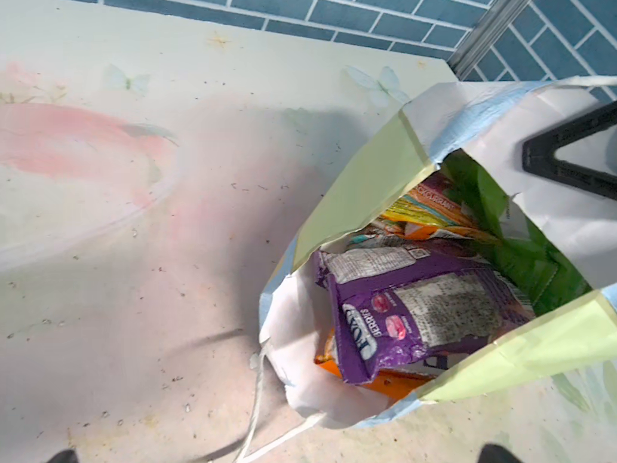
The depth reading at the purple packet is 0.265 m.
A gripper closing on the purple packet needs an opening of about 0.082 m.
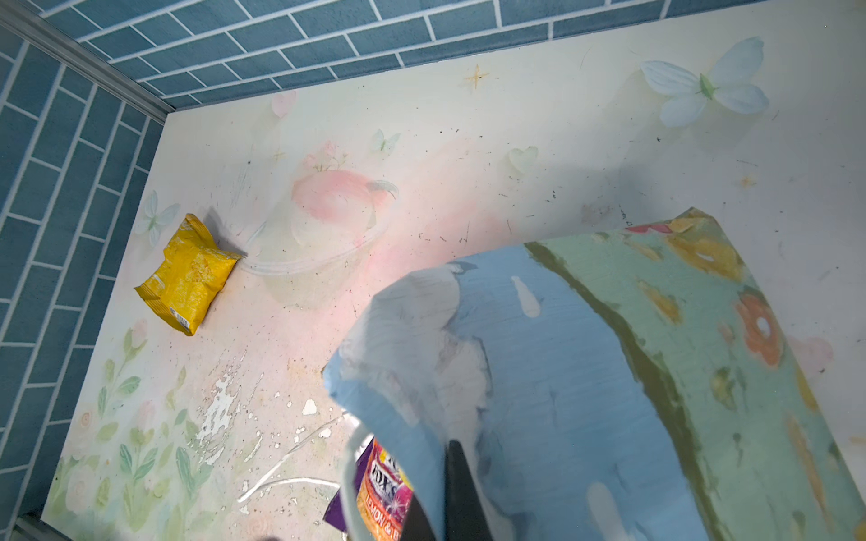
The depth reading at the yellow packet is 0.435 m.
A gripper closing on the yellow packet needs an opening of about 0.087 m.
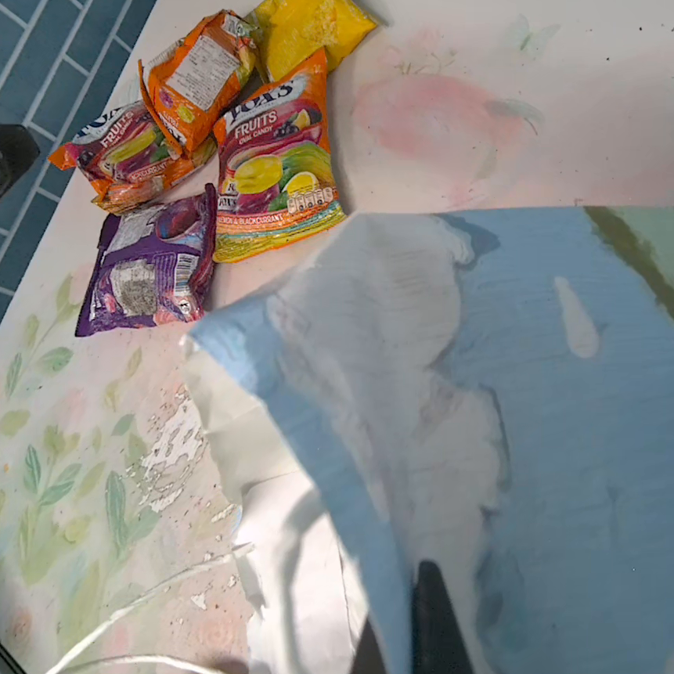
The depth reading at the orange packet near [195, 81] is 0.501 m.
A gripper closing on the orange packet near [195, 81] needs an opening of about 0.079 m.
